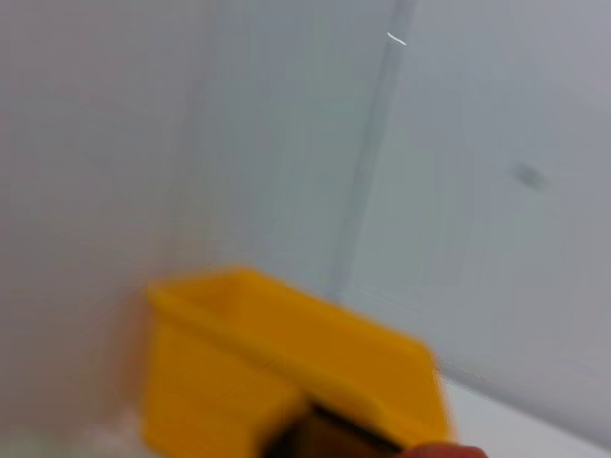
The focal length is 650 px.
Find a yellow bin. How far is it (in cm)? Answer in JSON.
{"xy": [250, 350], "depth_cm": 44.8}
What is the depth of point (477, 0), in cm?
78.5
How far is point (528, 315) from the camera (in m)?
0.788
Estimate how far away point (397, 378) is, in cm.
53.6
